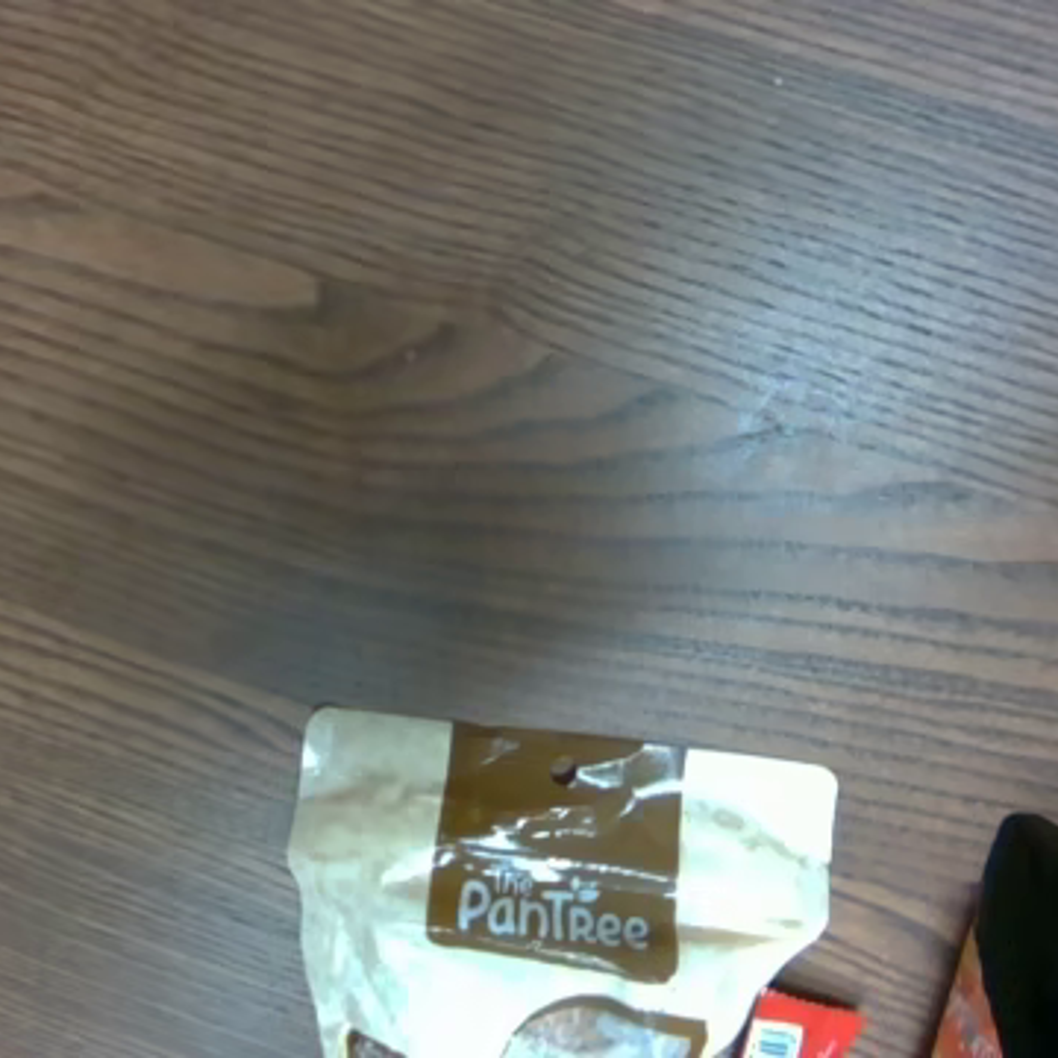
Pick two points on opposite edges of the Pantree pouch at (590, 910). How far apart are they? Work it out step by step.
True size ≈ 15.3 cm
Edges: (297, 879), (817, 934)
Apparent size = √((817 − 297)² + (934 − 879)²) = 523 px
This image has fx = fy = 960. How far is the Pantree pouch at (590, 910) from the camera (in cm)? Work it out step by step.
Depth = focal length × true size ÷ apparent size = 960 × 15.3 ÷ 523 = 28.1 cm
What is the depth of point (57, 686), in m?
0.299
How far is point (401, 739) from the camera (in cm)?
28.6
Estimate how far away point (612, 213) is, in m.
0.257
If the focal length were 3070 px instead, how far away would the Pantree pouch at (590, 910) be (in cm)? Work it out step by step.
Depth = focal length × true size ÷ apparent size = 3070 × 15.3 ÷ 523 = 89.8 cm
